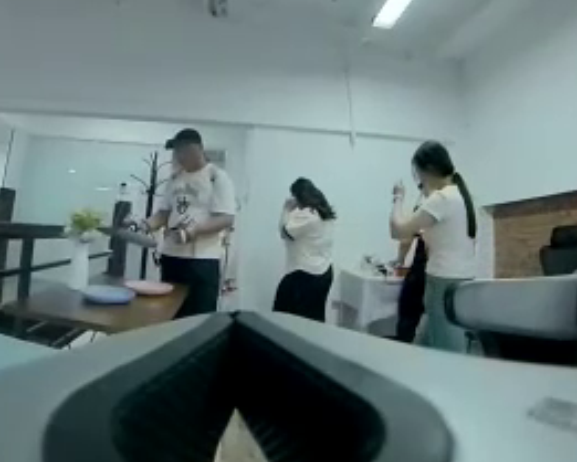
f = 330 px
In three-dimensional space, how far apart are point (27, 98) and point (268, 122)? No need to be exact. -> Just about 272 centimetres.
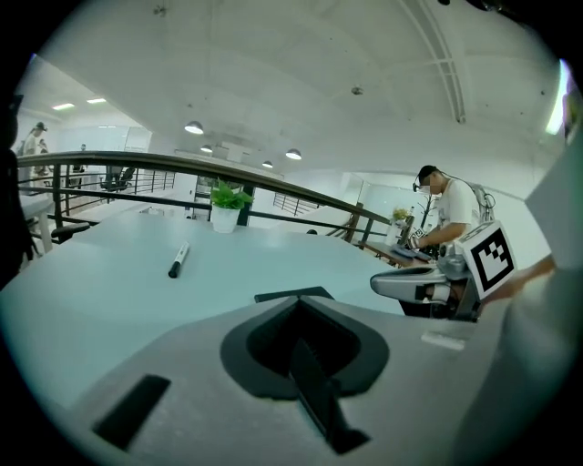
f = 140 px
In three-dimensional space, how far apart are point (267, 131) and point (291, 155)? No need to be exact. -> Just about 170 centimetres.
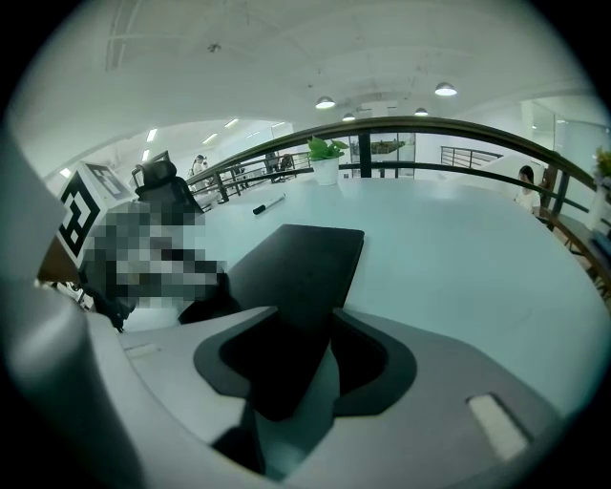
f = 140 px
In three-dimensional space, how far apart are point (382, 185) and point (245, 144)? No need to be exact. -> Just about 706 centimetres.
